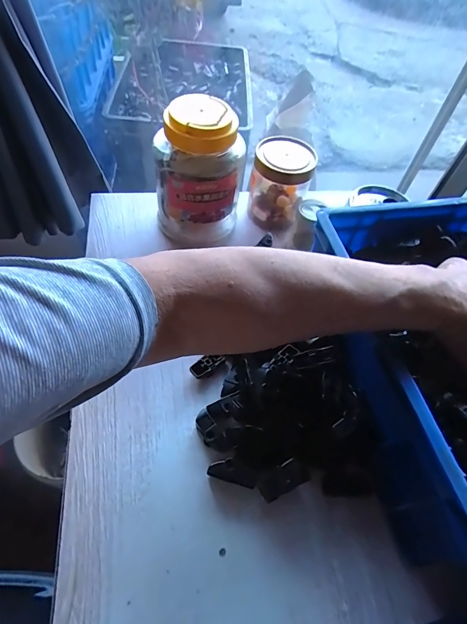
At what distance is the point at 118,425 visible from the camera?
0.37 meters

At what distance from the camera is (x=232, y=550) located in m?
0.32

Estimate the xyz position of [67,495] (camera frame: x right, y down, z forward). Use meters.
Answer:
(-0.152, 0.168, 0.326)

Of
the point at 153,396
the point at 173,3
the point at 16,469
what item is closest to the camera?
the point at 153,396

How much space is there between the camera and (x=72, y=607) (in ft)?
0.94

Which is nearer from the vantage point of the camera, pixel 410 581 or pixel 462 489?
pixel 462 489

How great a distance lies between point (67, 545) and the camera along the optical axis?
0.31 metres

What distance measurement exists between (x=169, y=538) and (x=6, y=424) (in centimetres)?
19.8

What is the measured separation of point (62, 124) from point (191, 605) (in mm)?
633

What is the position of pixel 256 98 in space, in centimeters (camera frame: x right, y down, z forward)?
(16.1, -152.3, 254.1)

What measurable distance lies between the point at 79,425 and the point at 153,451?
3.17 inches

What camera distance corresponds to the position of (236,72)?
130.5cm

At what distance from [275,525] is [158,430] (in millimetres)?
146

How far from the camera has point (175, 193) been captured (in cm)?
45.7

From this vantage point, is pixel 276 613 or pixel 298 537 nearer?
pixel 276 613

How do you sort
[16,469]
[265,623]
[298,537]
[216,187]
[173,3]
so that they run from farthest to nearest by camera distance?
1. [16,469]
2. [173,3]
3. [216,187]
4. [298,537]
5. [265,623]

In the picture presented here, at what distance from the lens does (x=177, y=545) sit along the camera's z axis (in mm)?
317

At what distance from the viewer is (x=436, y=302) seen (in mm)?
277

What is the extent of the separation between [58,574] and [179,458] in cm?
13.2

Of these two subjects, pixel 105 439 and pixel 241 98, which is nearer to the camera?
pixel 105 439

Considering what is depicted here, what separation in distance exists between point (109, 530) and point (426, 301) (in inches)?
13.14

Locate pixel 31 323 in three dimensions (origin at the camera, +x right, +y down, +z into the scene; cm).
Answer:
(-10.5, 0.6, 18.6)

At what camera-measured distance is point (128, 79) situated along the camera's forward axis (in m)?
1.18
